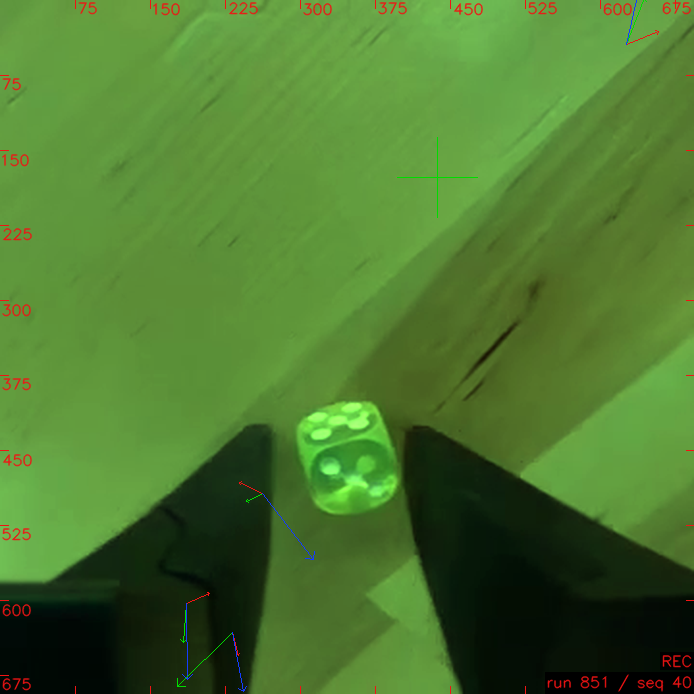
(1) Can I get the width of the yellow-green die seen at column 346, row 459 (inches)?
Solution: 0.6 inches
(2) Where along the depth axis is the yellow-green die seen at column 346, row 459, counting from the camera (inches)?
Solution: 4.1 inches
